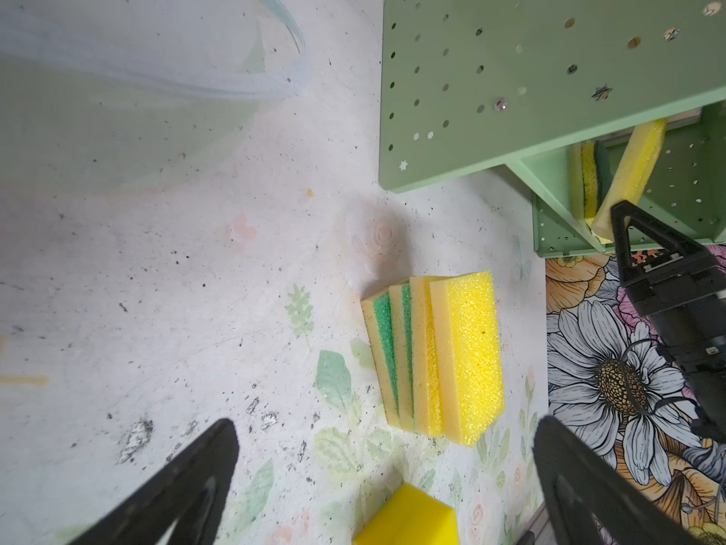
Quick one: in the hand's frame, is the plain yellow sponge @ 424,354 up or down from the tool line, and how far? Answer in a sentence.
The TCP, moving up or down in the end effector's frame to center on the plain yellow sponge @ 424,354, needs to go 0.080 m down.
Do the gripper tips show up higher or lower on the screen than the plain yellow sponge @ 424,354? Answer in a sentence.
In the image, the gripper tips appear lower than the plain yellow sponge @ 424,354.
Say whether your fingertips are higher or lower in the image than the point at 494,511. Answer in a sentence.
In the image, the fingertips appear higher than the point at 494,511.
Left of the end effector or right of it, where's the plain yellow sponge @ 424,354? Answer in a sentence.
To bring the tool in line with the plain yellow sponge @ 424,354, nudge it right.
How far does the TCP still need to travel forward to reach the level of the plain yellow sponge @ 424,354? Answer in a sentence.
Only counting the approach direction, the plain yellow sponge @ 424,354 is forward of the fingertip plane by 0.123 m.
